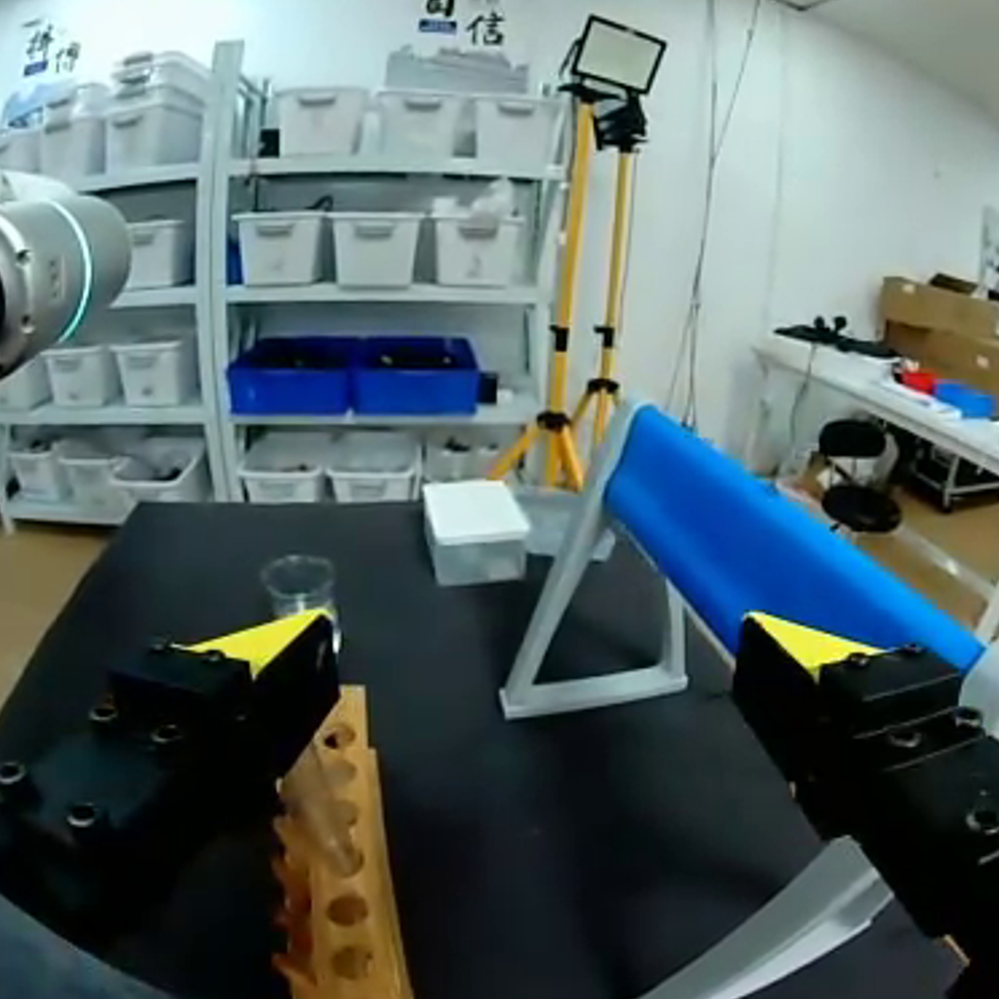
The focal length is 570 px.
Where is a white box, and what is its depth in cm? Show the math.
Pixel: (476, 522)
Endpoints: (428, 537), (530, 525)
Size in the image = √((530 − 428)² + (537 − 525)²) = 103 px
Actual size ≈ 11.0 cm
Distance from the camera = focal length × actual size / size in the image = 570 × 11.0 / 103 = 60.9 cm
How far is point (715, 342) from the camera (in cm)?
272.1
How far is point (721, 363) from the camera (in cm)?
276.4
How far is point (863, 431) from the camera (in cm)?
190.0
